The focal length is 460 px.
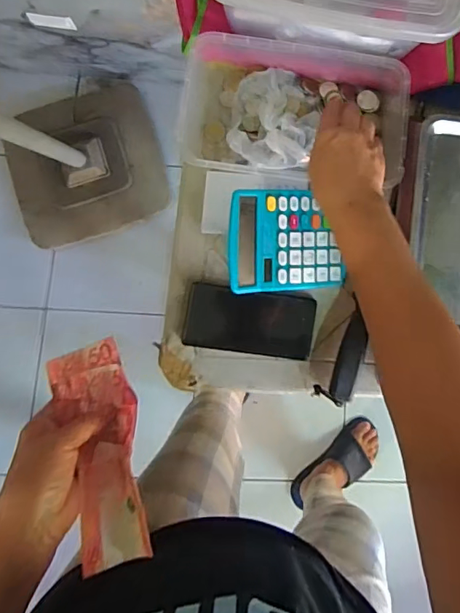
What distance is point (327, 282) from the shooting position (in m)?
0.565

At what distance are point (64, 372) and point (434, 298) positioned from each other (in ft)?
1.140

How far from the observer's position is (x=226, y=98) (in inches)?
21.01

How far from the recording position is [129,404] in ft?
1.633

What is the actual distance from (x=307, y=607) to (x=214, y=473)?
26.4 cm

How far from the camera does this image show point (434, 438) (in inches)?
13.28

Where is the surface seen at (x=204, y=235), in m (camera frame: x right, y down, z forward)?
(-0.026, -0.097, 0.571)

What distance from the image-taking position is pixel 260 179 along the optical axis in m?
0.552

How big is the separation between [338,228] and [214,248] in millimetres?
209

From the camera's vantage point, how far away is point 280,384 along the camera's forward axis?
0.591 m

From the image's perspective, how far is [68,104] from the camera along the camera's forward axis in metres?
1.189

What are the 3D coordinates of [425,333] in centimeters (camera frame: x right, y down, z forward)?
(14.9, 1.5, 34.1)

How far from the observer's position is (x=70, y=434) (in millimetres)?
470

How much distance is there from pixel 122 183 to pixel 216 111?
0.704 meters

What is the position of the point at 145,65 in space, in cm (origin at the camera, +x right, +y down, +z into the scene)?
(-21.3, -61.9, 109.0)

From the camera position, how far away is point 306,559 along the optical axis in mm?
521
